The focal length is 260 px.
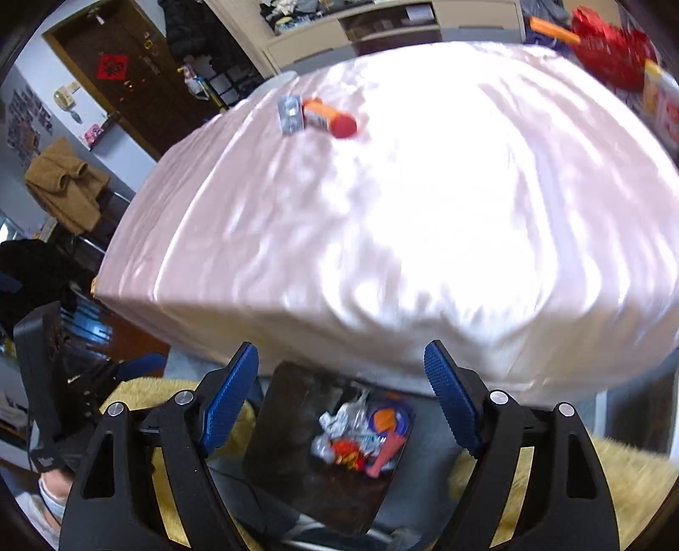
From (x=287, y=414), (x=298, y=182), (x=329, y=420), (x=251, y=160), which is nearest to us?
(x=298, y=182)

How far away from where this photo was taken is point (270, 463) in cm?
32.3

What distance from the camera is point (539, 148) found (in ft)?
0.484

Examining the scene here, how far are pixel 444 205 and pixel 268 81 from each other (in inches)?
62.17

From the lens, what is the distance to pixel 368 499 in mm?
347

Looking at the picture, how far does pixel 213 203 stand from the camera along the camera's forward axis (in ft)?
0.945

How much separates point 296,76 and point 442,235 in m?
1.431

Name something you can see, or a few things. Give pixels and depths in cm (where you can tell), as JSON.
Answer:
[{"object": "orange wrapper", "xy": [327, 117], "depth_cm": 23.3}, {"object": "foil wrapper", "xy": [291, 115], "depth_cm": 27.8}, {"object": "dark door", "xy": [119, 72]}]

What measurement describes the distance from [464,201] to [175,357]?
91.0 cm

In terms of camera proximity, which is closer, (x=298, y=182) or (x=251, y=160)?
(x=298, y=182)

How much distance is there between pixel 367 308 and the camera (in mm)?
153

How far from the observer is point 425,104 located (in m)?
0.227

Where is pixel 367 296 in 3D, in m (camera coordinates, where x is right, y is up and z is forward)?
(0.017, -0.010, 0.154)

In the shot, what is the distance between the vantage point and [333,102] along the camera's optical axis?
303mm

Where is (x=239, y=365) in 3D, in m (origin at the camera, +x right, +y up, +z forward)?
(-0.039, -0.034, 0.094)

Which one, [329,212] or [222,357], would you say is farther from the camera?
[222,357]

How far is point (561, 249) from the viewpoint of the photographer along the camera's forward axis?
0.113m

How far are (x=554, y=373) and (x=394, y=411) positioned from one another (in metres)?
0.322
